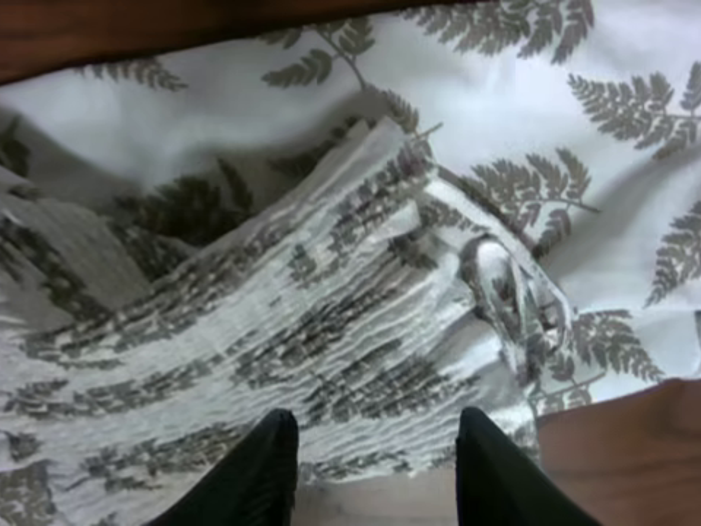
the thin fabric near (576, 256) left-right relation to gripper: Right.
TCP to the thin fabric near (576, 256) along tool axis: 13 cm.
